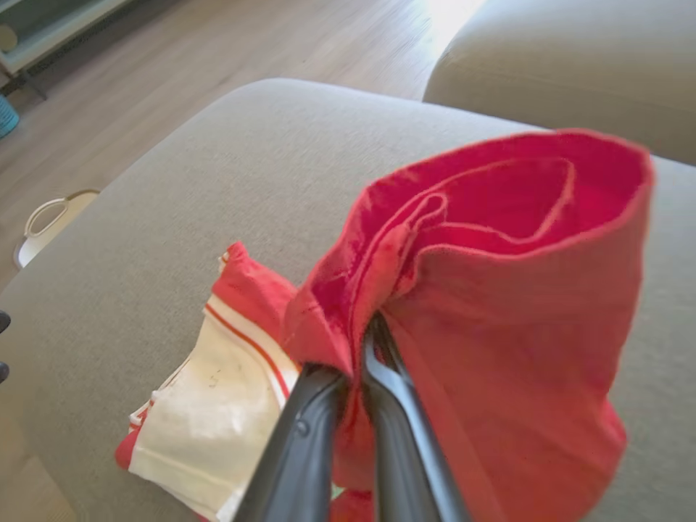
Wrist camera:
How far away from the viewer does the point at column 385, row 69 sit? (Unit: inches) approximately 45.9in
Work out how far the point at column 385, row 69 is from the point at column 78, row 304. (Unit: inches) approximately 43.8in
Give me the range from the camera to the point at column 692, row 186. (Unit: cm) approximately 26.7cm
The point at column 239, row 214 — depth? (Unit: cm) approximately 36.8cm
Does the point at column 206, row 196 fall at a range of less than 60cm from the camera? yes
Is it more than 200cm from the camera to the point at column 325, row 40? no
